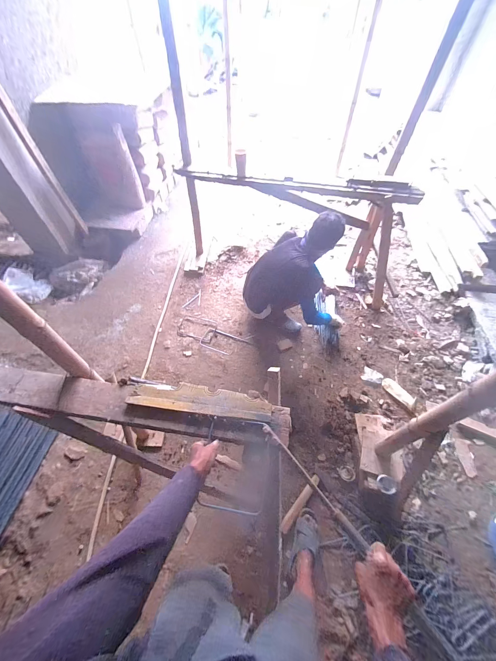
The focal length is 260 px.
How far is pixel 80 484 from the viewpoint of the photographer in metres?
1.469

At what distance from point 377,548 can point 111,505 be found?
4.695ft

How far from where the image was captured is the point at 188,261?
7.908ft

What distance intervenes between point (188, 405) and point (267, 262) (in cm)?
128.9

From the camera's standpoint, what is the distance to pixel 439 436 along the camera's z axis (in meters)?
1.041

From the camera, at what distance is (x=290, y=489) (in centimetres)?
135.3

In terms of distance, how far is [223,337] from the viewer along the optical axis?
191.5cm

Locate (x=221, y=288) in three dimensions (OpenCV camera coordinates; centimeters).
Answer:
(-22.9, -35.9, 221.1)

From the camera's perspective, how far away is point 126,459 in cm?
147.3

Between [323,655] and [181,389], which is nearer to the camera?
[181,389]

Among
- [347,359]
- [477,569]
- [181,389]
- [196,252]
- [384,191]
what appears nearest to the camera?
[181,389]

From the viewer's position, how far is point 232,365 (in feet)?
5.911

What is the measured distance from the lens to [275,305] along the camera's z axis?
6.384ft

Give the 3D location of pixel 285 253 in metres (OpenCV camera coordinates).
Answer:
(0.261, -0.537, 1.788)

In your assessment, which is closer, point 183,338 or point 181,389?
point 181,389

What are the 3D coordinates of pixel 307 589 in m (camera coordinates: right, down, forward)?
(0.227, 0.987, 0.980)

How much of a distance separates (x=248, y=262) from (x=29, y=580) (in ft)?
8.261

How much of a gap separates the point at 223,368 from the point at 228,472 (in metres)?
0.644

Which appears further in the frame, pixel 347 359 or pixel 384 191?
pixel 347 359

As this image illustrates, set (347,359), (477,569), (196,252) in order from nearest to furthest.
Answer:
(477,569)
(347,359)
(196,252)

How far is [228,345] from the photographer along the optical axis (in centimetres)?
187.8

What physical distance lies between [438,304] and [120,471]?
270.5 centimetres

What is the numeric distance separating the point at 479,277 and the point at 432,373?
1028 millimetres
